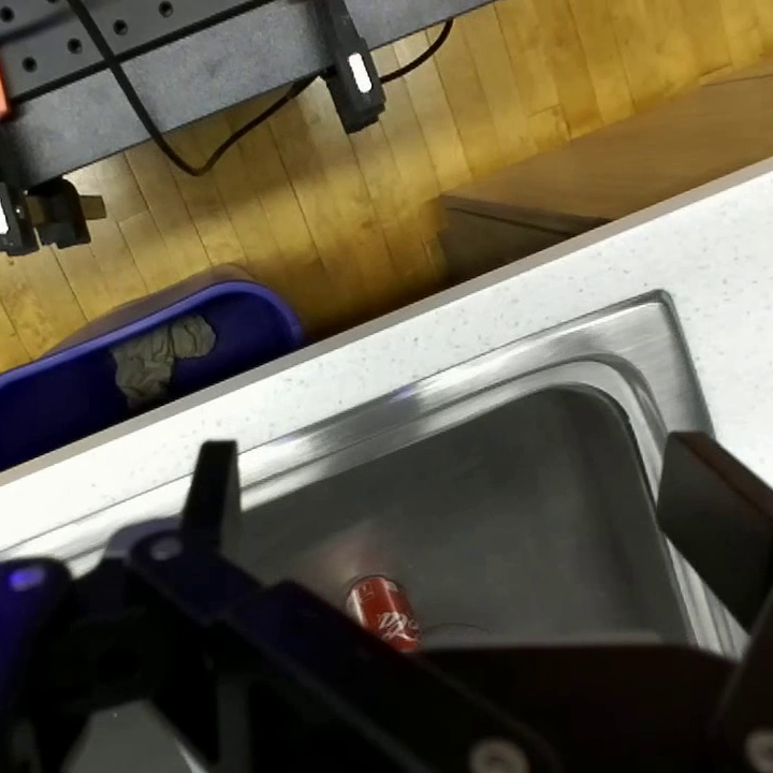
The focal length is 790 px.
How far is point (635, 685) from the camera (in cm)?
8.9
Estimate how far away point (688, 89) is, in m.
1.312
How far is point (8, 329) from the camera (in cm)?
132.0
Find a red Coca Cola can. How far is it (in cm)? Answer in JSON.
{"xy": [378, 602], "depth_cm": 67.5}
